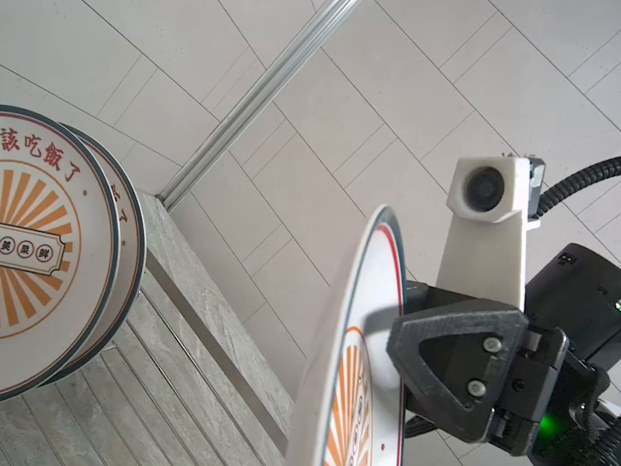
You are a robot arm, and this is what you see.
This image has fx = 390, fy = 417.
Tell me how much more distant the spot at column 508, row 96 is than the spot at column 4, row 151.
Answer:
about 48.7 cm
Where along the depth axis is the spot at column 466, row 203, counting from the camera?
Answer:
about 23.1 cm
Checking: how far is the spot at column 437, row 57 from my camera right now?
Answer:
about 78.5 cm
If you measured straight from the spot at column 4, row 151 to the spot at column 195, row 422 with a ruler, what would you get?
Answer:
about 30.3 cm
In this picture, how far from the camera is the spot at column 60, row 49?
Answer:
about 53.6 cm
Not the pixel distance, the real one: how far is the spot at column 466, row 203 from the spot at column 437, row 57?
Answer:
about 63.2 cm
